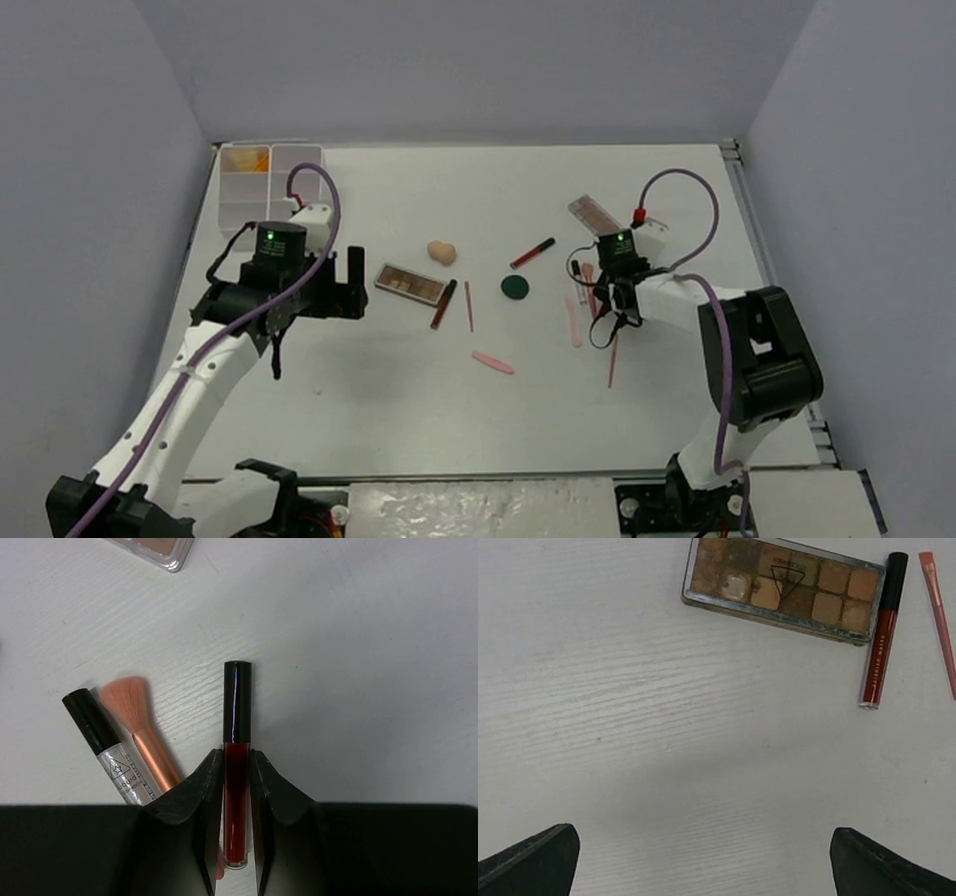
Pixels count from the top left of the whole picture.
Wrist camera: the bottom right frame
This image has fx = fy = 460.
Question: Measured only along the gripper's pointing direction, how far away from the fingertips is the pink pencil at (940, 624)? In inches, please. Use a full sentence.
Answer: In the gripper's forward direction, the gap from the tips to the pink pencil at (940, 624) measures 8 inches.

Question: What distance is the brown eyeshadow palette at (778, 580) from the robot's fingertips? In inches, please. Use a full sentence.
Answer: From the end effector fingertips to the brown eyeshadow palette at (778, 580) it is 8 inches.

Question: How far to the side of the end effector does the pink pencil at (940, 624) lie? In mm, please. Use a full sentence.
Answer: The side offset from the fingertips to the pink pencil at (940, 624) works out to 156 millimetres right.

